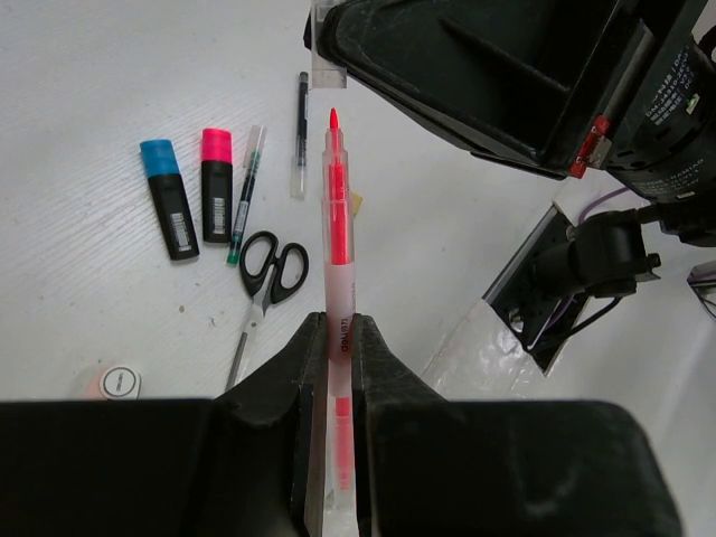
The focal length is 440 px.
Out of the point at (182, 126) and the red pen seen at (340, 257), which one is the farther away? point at (182, 126)
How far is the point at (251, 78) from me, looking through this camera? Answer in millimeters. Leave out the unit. 442
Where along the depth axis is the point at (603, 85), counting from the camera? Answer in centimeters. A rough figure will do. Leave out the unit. 13
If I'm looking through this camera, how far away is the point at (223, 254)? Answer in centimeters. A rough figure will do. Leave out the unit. 39
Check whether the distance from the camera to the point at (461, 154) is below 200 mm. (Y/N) N
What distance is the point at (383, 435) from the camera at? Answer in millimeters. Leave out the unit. 33
